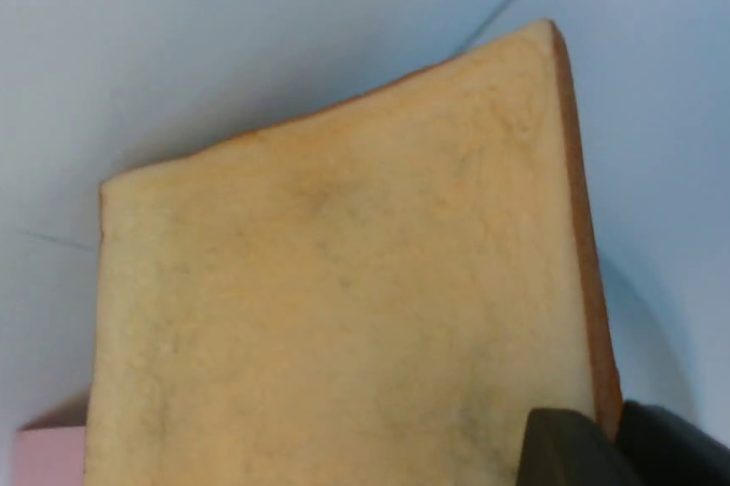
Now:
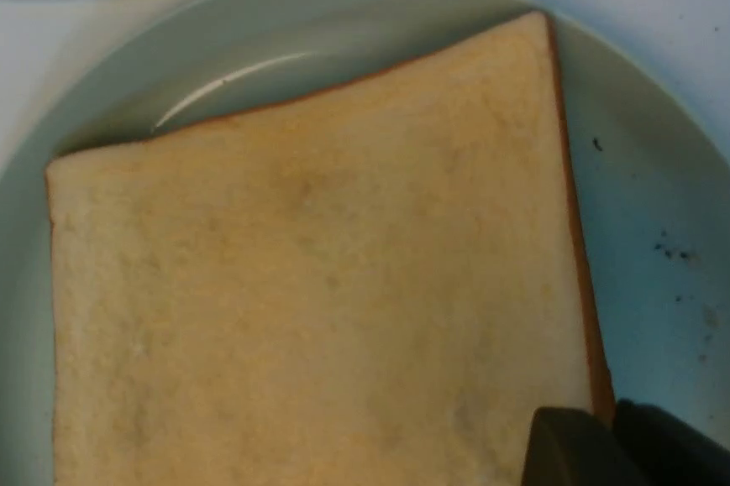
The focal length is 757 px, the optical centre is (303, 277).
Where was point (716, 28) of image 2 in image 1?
out of view
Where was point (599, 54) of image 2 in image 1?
out of view
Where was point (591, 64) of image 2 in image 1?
out of view
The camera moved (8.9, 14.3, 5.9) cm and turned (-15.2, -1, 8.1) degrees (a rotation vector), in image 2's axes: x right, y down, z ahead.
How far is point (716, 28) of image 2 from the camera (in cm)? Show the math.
In image 1: out of view, so can't triangulate
Depth by eye ~ 16.6 cm
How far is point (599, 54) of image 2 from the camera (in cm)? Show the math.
In image 1: out of view, so can't triangulate
Depth by eye ~ 14.8 cm
